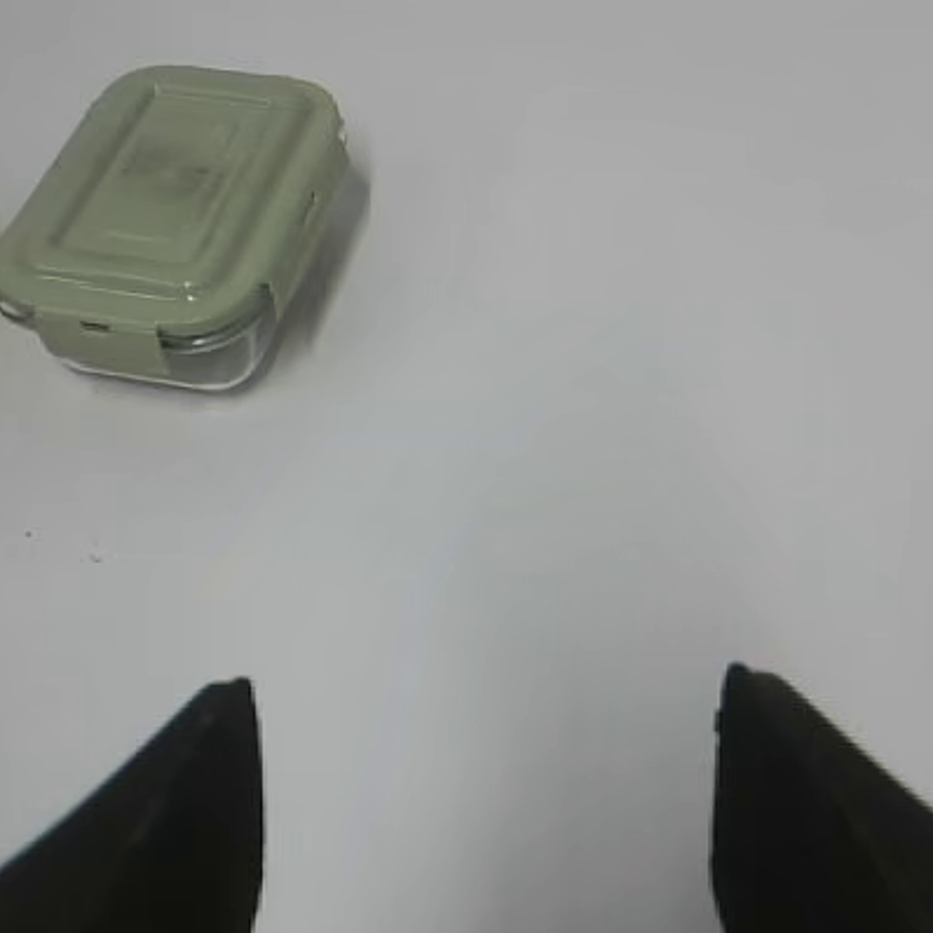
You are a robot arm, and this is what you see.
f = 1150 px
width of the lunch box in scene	4 inches
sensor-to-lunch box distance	16 inches
